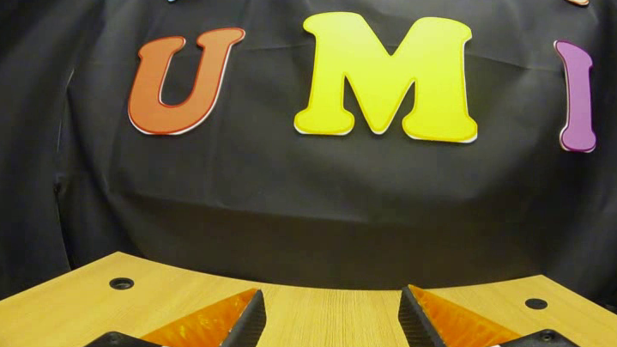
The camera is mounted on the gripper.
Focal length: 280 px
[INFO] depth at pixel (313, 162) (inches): 19.2
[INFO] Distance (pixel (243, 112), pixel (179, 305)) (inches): 16.1
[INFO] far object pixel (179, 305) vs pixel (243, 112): pixel (243, 112)
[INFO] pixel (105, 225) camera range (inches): 21.2
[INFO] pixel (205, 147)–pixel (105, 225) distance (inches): 14.5
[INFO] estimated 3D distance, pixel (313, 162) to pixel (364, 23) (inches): 13.3
